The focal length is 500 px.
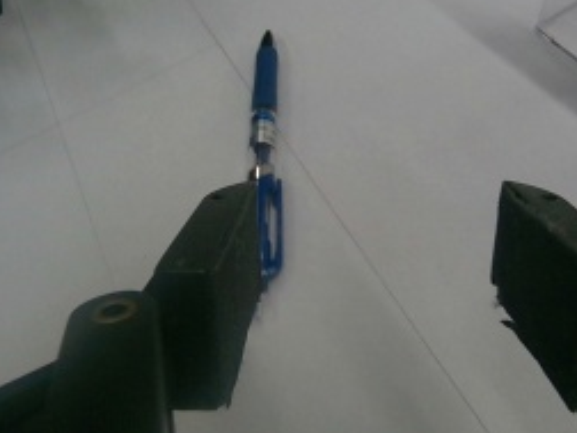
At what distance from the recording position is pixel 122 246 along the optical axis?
0.219 m

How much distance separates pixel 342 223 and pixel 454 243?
0.045 m

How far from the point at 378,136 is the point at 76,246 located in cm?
13.9

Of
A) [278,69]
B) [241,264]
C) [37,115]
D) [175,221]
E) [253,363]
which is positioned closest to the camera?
[241,264]

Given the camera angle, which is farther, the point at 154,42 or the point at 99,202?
the point at 154,42

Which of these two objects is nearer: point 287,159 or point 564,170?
point 564,170

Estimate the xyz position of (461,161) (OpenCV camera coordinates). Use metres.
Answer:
(0.072, -0.023, 0.201)

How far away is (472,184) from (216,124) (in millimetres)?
122

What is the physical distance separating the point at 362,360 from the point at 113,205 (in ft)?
0.430

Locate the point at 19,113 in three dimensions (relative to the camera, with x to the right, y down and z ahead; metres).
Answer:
(-0.142, -0.055, 0.275)

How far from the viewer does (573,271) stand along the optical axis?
71 mm

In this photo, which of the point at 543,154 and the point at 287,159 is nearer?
the point at 543,154

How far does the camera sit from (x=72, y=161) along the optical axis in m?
0.249

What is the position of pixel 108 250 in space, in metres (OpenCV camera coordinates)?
(-0.075, 0.014, 0.219)

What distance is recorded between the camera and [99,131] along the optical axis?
0.255 metres

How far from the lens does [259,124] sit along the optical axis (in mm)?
222

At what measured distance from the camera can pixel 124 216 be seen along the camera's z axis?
226 millimetres

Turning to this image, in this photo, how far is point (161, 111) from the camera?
25.3 cm

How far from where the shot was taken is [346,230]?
0.198m

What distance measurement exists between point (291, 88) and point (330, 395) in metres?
0.143

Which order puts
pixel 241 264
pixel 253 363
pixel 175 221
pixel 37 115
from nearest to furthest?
pixel 241 264, pixel 253 363, pixel 175 221, pixel 37 115

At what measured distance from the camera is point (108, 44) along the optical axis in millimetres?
287

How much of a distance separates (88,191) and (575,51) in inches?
9.10
